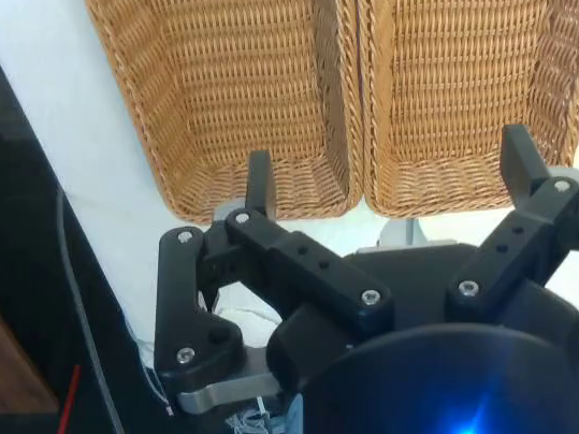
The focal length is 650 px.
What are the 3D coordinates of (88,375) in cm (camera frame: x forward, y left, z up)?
(123.9, 37.8, -29.9)

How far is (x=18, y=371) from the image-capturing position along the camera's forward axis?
3.540ft

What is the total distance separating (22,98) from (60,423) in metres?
0.759

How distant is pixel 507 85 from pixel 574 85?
2.54 inches

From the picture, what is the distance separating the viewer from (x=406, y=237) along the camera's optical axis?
29.86 inches

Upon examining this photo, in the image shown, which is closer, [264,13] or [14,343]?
[264,13]

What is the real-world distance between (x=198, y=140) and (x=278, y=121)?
0.084m

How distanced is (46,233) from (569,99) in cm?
118.6

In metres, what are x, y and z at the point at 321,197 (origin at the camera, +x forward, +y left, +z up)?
(0.658, -0.033, 0.020)

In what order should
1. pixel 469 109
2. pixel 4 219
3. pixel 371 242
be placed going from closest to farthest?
pixel 469 109 → pixel 371 242 → pixel 4 219

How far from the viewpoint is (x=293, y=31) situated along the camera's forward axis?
0.574m

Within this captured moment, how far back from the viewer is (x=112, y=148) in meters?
0.687

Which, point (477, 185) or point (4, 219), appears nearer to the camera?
point (477, 185)

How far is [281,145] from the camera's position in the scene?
26.08 inches

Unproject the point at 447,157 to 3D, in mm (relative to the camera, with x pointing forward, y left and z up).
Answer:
(664, -161, 61)

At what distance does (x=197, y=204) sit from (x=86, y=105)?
142mm

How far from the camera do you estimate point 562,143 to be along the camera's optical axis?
1.935 feet

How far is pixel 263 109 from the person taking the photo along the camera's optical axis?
2.077 ft

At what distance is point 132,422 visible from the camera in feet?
3.907

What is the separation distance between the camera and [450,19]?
55.5 centimetres

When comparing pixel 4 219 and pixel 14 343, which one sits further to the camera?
pixel 4 219

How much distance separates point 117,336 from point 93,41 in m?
0.784

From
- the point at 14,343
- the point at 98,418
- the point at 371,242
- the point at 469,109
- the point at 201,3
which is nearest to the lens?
the point at 201,3
